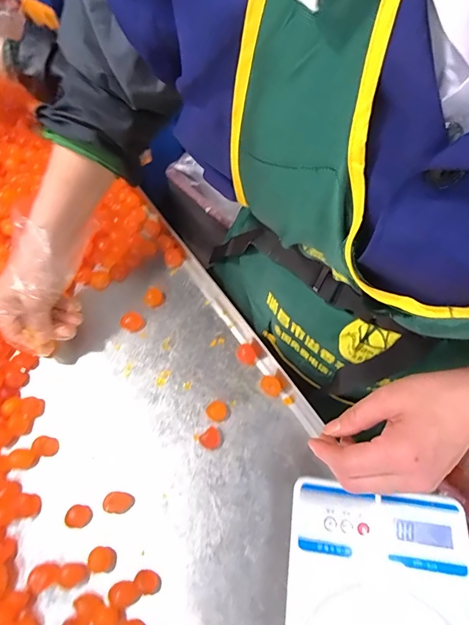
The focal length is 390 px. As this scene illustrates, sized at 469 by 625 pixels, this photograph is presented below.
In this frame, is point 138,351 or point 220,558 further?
point 138,351

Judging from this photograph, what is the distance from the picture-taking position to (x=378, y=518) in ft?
1.18

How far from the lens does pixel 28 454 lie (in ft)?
1.48

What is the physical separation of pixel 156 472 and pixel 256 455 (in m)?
0.12

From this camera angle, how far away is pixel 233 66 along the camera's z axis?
20.4 cm

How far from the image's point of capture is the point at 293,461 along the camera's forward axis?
444mm

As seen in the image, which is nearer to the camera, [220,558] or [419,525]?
[419,525]

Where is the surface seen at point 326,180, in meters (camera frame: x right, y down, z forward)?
(0.048, -0.070, 0.207)

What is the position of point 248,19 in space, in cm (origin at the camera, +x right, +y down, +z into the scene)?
(0.6, -13.5, 18.2)

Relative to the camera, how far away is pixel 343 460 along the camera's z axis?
0.28m

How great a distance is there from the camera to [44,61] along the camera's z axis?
541 mm

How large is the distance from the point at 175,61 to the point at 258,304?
0.24 m

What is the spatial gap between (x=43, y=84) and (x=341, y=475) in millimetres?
616

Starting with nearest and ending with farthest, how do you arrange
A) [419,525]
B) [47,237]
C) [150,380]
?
[419,525], [47,237], [150,380]

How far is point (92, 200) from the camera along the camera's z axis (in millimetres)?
438

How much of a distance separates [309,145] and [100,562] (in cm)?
42.8

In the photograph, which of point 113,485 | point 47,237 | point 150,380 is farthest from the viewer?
point 150,380

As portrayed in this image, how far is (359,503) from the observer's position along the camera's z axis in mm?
364

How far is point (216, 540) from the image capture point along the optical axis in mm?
414

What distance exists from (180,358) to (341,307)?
0.24 metres

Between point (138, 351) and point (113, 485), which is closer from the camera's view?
point (113, 485)

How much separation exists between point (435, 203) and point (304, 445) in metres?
0.34

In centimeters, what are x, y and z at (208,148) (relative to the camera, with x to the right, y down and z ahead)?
(-1.9, -11.6, 27.8)
